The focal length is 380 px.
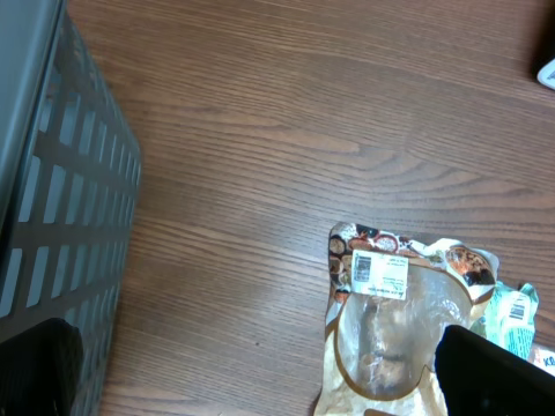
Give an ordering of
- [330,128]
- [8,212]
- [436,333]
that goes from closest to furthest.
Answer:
[8,212] → [436,333] → [330,128]

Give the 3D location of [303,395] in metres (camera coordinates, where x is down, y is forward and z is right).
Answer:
(0.183, 0.367, 0.025)

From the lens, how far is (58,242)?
16.5cm

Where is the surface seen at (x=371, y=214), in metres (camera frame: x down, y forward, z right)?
(0.006, 0.387, 0.095)

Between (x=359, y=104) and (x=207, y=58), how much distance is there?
6.52 inches

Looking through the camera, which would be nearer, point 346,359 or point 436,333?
point 436,333

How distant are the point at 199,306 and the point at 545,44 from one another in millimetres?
459

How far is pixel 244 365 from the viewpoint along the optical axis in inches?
14.37

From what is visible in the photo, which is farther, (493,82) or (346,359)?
(493,82)

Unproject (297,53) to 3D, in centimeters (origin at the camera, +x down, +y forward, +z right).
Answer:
(-16.3, 39.7, 2.1)

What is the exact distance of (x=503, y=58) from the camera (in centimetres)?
41.4

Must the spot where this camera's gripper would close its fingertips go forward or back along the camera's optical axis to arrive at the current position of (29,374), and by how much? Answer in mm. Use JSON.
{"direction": "back", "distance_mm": 20}

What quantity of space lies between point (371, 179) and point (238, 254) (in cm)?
15.6

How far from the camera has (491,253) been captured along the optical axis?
1.291ft

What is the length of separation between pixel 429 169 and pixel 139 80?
1.032 feet

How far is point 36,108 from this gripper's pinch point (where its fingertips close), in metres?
0.09

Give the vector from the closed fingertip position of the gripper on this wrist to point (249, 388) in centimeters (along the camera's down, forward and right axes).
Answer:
(14.2, 26.9, -2.1)

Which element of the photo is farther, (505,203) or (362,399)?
(505,203)

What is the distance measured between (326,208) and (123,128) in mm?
209

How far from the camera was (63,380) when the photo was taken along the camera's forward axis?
88 millimetres

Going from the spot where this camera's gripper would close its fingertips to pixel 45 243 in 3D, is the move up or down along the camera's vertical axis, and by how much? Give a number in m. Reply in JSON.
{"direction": "up", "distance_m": 0.019}

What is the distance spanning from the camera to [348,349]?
0.36 meters

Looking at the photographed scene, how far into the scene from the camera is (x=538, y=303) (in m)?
0.39

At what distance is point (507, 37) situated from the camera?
0.42m

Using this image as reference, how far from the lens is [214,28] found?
39.3 centimetres

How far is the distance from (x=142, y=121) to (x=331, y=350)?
0.974ft

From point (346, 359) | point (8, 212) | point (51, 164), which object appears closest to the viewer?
point (8, 212)
